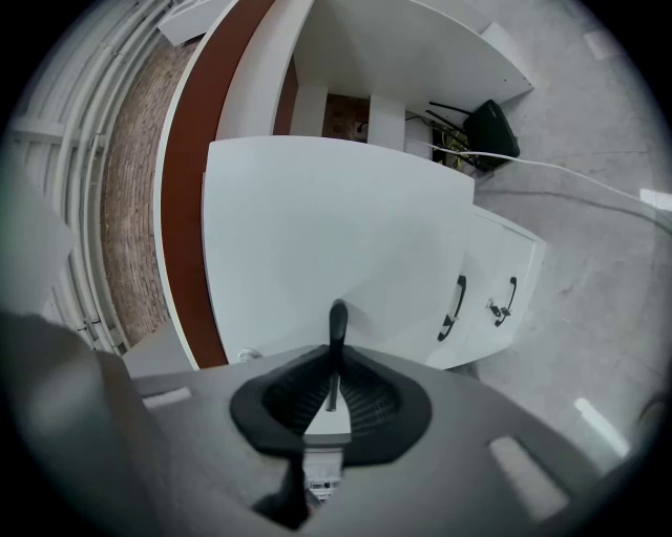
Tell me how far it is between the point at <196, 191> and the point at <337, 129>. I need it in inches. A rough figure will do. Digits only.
29
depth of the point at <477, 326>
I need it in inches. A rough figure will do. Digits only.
10
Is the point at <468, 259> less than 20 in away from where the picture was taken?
yes
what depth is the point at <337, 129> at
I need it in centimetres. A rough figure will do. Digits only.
61
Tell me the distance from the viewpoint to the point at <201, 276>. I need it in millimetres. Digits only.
169
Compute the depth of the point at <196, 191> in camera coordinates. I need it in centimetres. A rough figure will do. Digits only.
14
